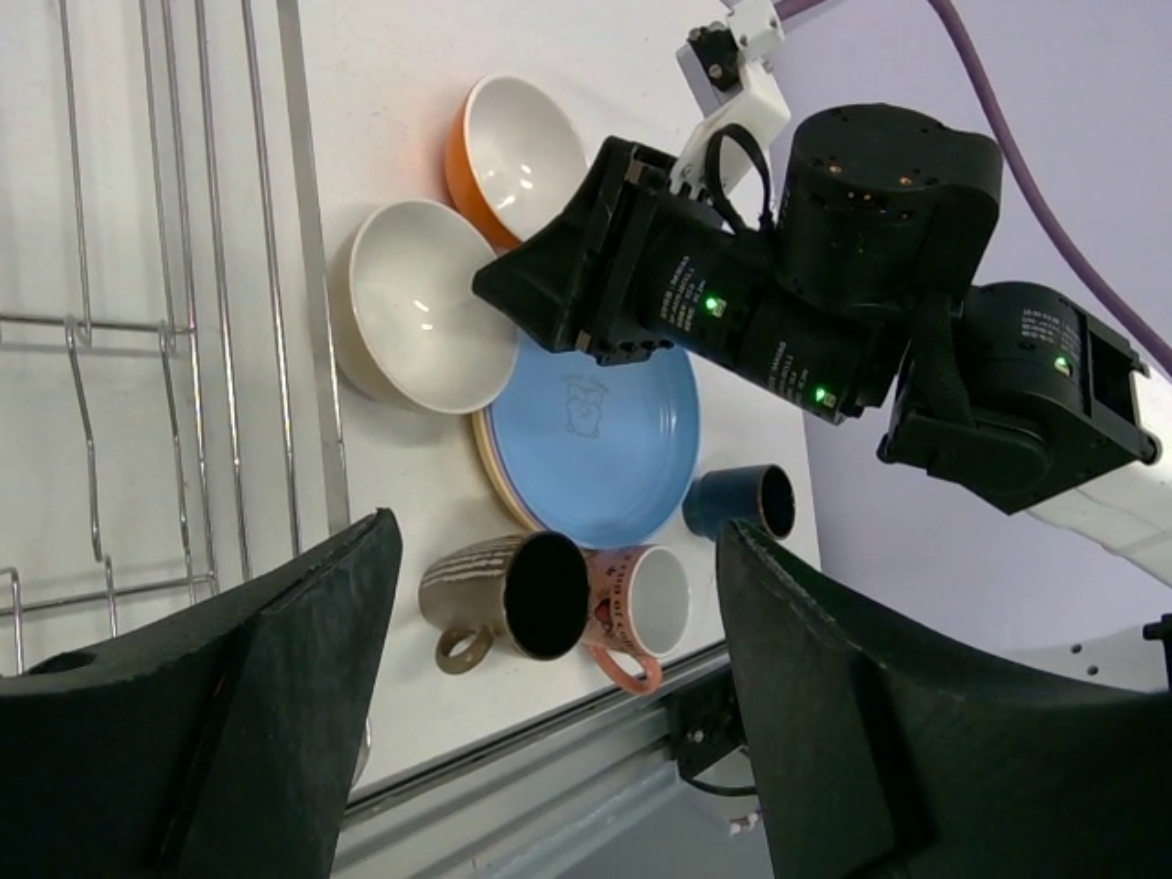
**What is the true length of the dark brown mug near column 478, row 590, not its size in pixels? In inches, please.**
3.8in end to end.

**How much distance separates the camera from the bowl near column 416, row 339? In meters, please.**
Estimated at 0.438m.

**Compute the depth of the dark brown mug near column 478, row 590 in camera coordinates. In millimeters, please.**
I'd estimate 366mm.

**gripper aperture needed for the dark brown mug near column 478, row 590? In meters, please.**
0.057m or so.

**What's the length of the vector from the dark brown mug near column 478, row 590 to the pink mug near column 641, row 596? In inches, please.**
Around 5.6in.

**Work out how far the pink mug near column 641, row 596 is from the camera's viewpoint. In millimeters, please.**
470mm or so.

